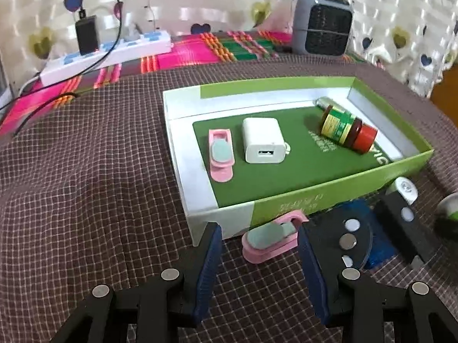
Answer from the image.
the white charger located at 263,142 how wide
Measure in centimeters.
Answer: It's about 3.3cm across.
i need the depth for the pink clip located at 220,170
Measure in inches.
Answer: I'd estimate 7.3in.
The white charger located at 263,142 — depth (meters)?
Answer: It's 0.188m away.
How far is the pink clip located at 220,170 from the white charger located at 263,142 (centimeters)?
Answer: 4.0cm
